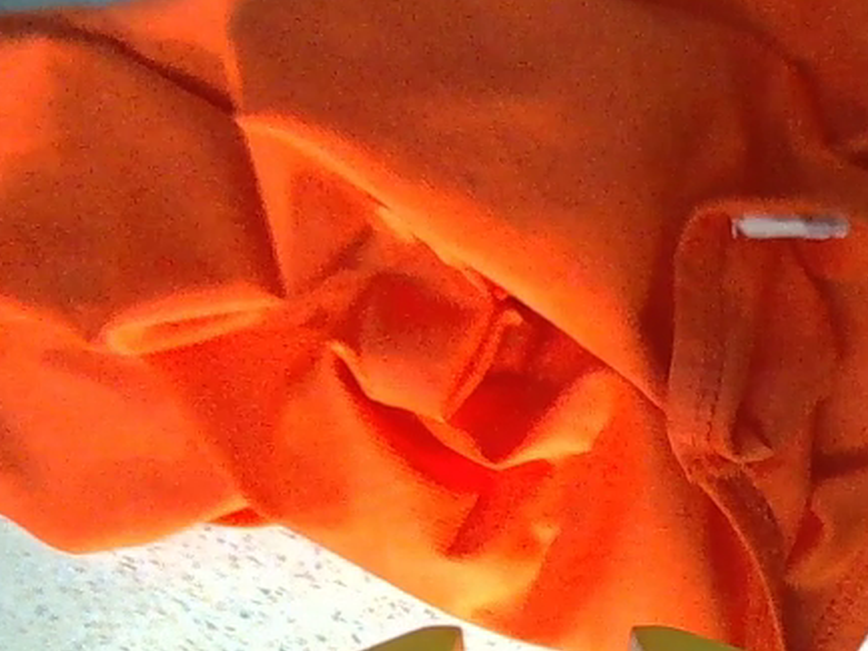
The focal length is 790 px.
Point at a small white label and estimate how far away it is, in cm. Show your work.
Location: (788, 227)
Edge pixels: (732, 227), (846, 227)
Span in the image = 846 - 732 = 114 px
True span ≈ 2.6 cm
Distance = focal length · true span / span in the image = 790 · 2.6 / 114 = 18.0 cm
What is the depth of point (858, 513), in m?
0.214
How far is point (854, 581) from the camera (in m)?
0.219
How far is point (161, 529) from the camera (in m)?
0.313
